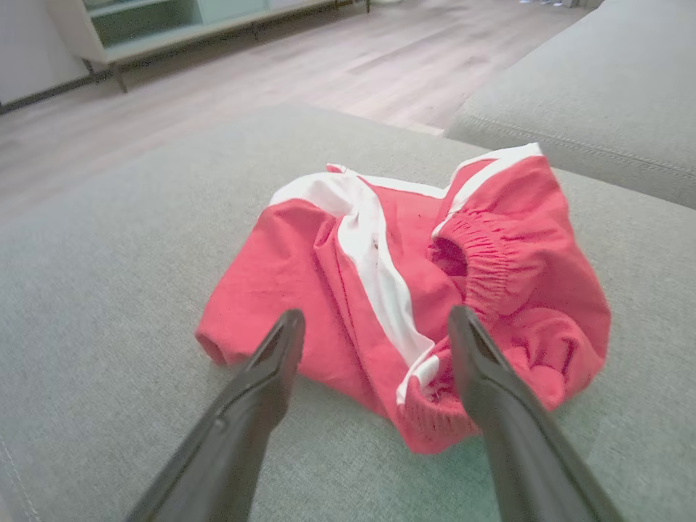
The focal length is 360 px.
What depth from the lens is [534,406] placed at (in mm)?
67

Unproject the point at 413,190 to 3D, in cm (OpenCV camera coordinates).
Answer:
(5.7, -6.1, 31.4)

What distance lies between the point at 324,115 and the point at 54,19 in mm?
2054

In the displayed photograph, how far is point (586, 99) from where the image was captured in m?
0.51

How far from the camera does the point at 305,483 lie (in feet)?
0.54

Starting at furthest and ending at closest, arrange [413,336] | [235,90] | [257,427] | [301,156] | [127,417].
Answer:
[235,90] > [301,156] > [127,417] > [413,336] > [257,427]

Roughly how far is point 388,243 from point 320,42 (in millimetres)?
2458

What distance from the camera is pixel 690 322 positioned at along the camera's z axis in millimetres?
193

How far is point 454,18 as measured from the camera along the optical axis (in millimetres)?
2577

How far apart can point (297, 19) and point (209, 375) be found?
3.18m

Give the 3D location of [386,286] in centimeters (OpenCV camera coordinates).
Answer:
(2.0, 1.3, 18.4)

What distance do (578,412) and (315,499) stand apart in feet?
0.44

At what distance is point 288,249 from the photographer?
0.698ft

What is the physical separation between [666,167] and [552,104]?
0.18 metres

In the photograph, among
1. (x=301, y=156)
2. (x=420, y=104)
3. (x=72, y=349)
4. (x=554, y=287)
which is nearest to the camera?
(x=554, y=287)

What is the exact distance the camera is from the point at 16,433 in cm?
21.6

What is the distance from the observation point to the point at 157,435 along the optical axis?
0.20 meters

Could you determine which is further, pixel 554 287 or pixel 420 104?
pixel 420 104

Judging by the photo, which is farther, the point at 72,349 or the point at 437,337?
the point at 72,349

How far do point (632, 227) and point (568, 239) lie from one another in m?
0.17

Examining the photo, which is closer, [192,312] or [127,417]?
[127,417]

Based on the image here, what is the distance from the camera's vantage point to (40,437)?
210 mm

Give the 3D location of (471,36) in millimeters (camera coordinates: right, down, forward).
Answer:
(745, -1349, 2186)
